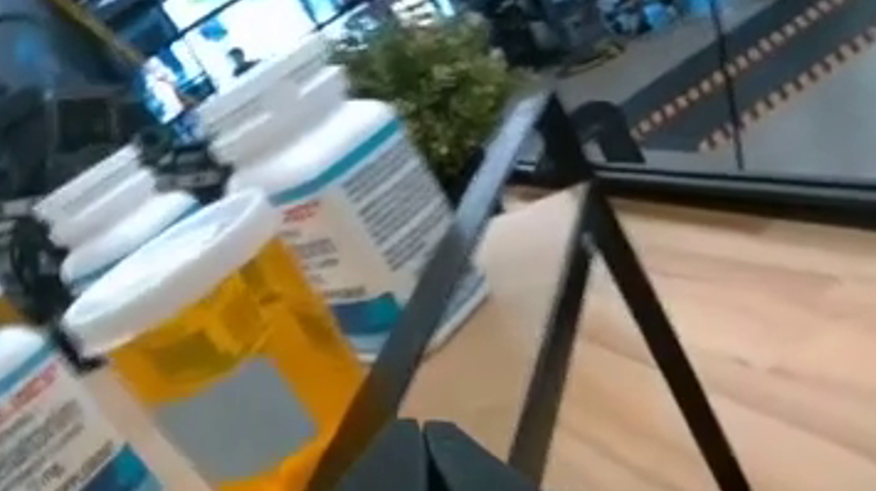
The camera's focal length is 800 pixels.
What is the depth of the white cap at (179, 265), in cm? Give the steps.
True size ≈ 4.4 cm
Edges: (75, 339), (267, 205)
Size in the image = √((267 − 75)² + (339 − 205)²) = 234 px
Distance = focal length × true size ÷ size in the image = 800 × 4.4 ÷ 234 = 15.0 cm
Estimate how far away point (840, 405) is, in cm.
31.3
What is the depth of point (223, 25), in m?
4.211
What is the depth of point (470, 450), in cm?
9.4
